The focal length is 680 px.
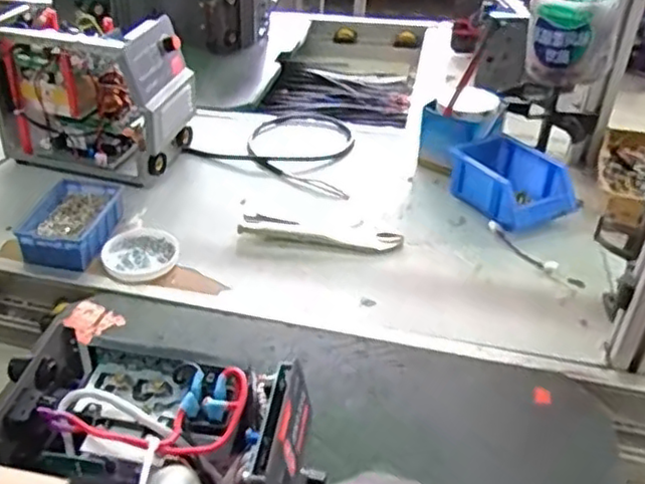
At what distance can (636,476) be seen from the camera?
73.5 cm

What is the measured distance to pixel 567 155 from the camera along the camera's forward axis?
1.143 metres

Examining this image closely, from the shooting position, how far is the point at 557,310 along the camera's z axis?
836 millimetres

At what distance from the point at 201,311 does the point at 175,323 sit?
0.134 ft

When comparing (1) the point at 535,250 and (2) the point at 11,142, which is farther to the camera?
(2) the point at 11,142

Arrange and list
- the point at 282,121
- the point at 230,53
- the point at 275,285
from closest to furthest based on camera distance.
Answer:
1. the point at 275,285
2. the point at 282,121
3. the point at 230,53

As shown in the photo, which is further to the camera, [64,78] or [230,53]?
[230,53]

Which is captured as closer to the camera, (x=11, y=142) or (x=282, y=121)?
(x=11, y=142)

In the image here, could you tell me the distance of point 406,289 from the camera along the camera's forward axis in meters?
0.850

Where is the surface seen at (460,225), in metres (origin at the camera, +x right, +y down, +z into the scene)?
(0.186, -0.024, 0.980)

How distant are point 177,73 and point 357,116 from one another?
49.6cm

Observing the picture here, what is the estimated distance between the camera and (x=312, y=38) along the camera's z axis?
5.624 feet

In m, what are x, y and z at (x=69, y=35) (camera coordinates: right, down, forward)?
(-0.371, -0.304, 0.942)

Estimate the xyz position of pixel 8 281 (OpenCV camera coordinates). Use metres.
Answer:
(-0.425, 0.055, 0.867)

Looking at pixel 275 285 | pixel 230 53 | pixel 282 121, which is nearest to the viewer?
pixel 275 285

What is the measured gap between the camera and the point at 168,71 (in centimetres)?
98.4

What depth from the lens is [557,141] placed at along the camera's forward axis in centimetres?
116.4

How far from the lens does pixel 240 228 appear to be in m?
0.922

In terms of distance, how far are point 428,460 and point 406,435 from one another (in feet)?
0.107

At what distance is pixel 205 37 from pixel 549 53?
108.1 centimetres

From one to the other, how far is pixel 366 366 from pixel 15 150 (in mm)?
693

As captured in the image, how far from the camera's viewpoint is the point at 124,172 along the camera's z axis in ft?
3.452

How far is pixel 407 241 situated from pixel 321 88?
68.6 centimetres
